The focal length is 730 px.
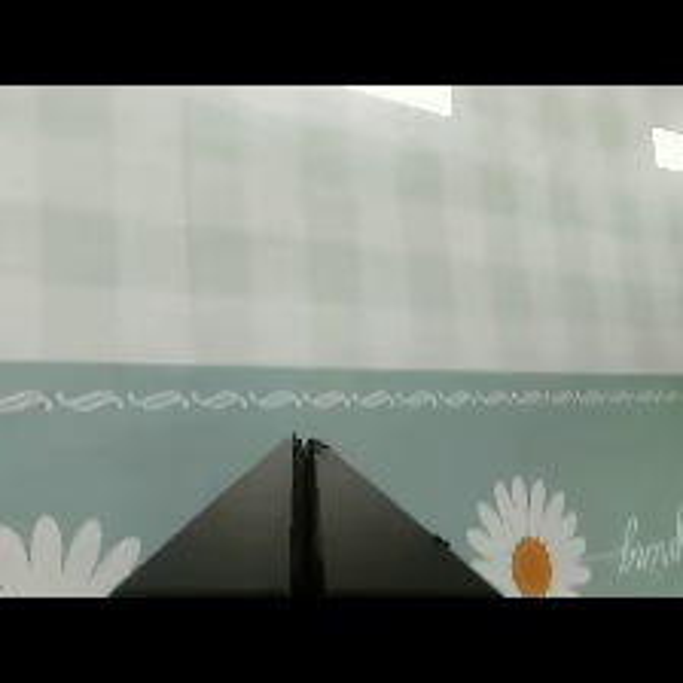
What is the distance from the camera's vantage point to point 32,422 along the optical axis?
33.9 cm

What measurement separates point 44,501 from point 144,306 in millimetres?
108

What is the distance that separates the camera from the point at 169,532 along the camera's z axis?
0.364 meters

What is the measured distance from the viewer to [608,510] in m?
0.535

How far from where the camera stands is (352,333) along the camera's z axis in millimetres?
444

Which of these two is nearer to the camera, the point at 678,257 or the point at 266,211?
the point at 266,211

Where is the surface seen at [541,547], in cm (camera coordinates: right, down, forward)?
(15.0, 13.1, 49.3)

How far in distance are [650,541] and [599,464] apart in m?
0.076

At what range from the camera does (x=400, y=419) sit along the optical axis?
0.452m

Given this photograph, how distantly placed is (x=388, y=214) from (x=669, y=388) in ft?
0.979

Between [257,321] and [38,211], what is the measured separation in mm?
127

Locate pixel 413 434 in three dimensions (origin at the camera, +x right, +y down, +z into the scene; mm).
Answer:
(59, 50, 454)

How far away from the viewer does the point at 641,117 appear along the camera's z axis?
2.150 feet

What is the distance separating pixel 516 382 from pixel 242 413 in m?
0.213

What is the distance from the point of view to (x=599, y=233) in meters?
0.590

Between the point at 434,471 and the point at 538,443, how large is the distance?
97mm

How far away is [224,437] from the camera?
0.388 metres

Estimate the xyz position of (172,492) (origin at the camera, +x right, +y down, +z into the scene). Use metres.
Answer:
(-0.073, 0.070, 0.367)

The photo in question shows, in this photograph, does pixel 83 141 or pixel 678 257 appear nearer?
pixel 83 141

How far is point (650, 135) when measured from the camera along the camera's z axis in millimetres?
658

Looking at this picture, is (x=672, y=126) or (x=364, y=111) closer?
(x=364, y=111)
